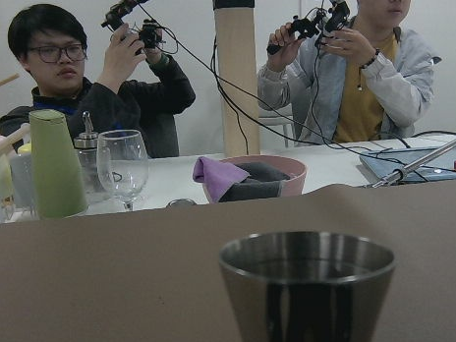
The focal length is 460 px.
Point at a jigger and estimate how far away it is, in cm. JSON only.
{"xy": [307, 291], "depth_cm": 13.2}
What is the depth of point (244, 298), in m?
0.143
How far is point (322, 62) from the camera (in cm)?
150.5
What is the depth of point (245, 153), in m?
1.241
